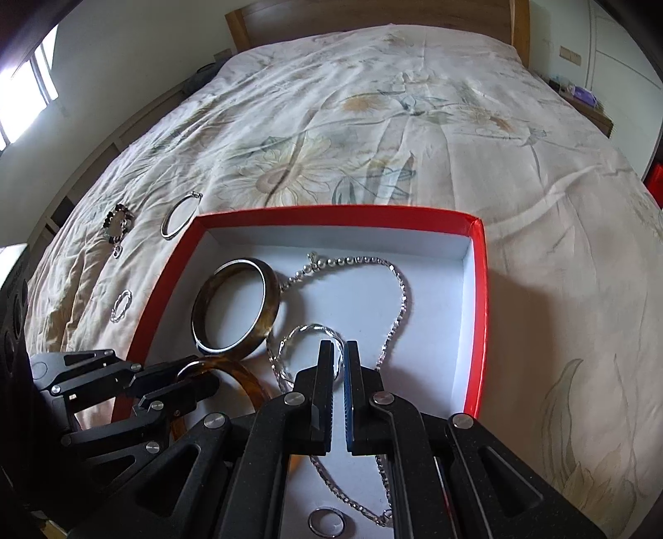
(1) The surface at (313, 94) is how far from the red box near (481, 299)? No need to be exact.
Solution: Close to 47 centimeters.
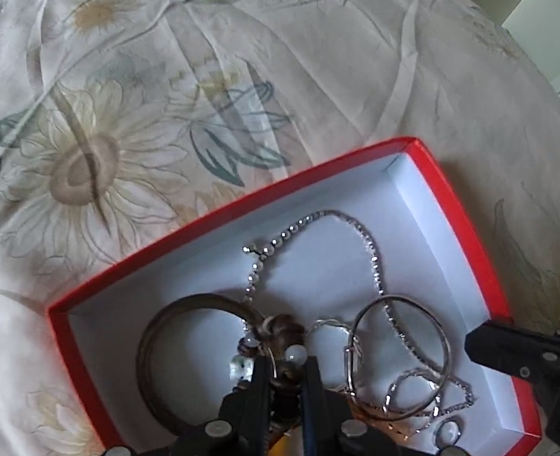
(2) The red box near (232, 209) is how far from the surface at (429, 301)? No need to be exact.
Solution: Close to 12 centimeters.
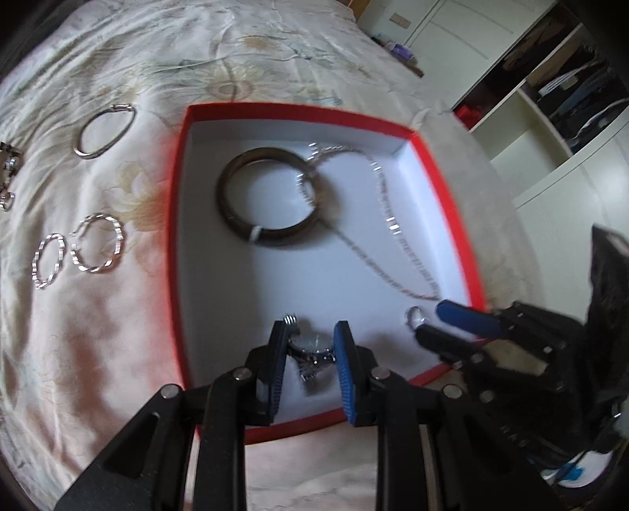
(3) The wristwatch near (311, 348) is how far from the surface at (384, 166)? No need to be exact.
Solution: Close to 18 centimeters.
